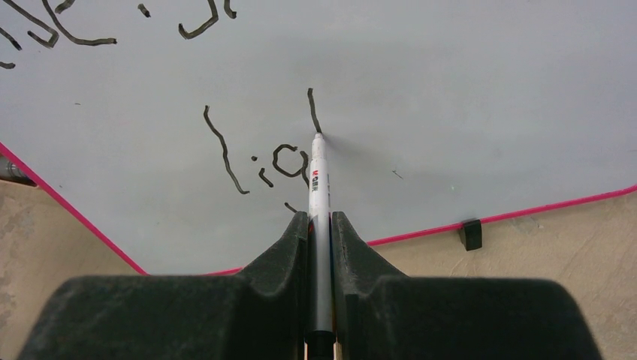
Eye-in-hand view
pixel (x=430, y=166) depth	211 millimeters
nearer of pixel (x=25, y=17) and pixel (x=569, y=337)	Pixel (x=569, y=337)
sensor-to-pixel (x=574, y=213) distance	264 millimeters
